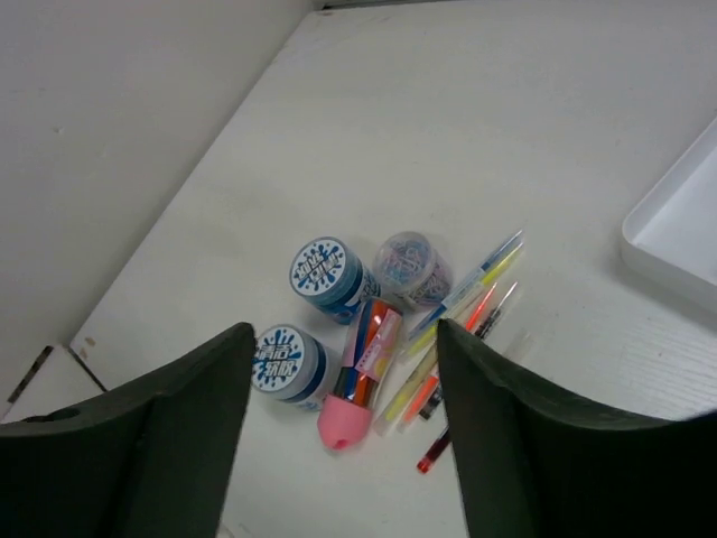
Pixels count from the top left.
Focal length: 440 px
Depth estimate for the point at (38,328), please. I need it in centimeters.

64.4 cm.

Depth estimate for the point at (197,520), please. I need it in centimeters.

9.6 cm.

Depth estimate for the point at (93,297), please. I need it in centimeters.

68.5 cm.

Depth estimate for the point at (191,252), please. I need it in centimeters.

62.3 cm.

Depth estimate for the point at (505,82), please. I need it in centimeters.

49.8 cm.

